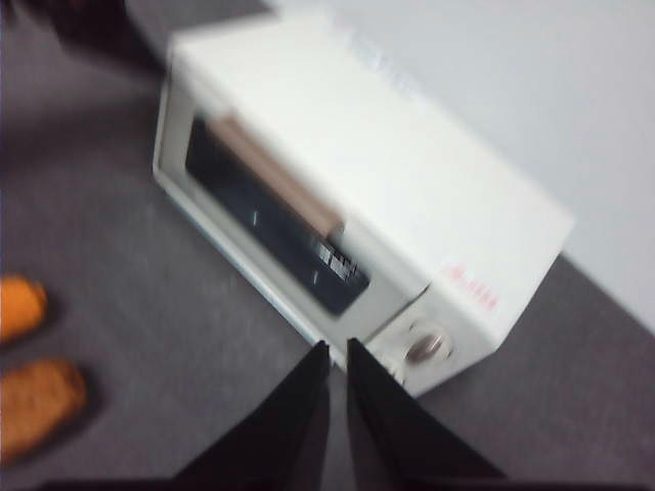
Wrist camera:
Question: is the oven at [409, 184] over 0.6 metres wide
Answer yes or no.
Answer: no

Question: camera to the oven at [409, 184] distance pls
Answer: Depth: 0.389 metres.

